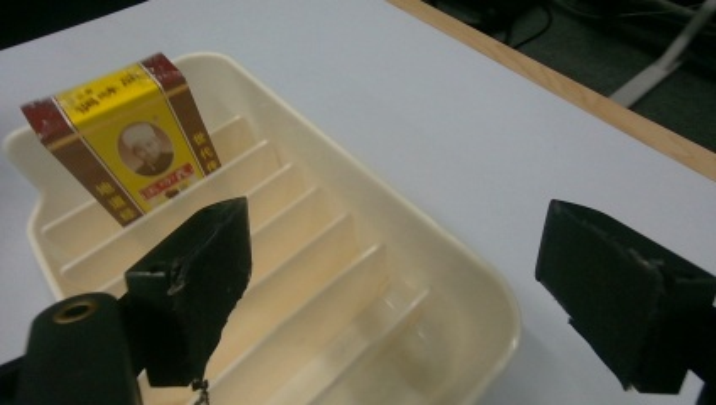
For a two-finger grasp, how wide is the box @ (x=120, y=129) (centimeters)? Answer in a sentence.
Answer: The span of the box @ (x=120, y=129) from edge to edge is 5.9 cm.
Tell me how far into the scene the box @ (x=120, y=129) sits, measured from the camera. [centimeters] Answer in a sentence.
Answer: The range from the camera to the box @ (x=120, y=129) is 15.3 cm.
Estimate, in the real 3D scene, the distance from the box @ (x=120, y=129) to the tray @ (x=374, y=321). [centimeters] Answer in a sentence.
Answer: The distance separating the box @ (x=120, y=129) and the tray @ (x=374, y=321) is roughly 16.4 cm.
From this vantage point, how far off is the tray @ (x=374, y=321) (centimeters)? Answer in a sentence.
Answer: Along the camera's viewing axis, the tray @ (x=374, y=321) is 22.0 cm out.
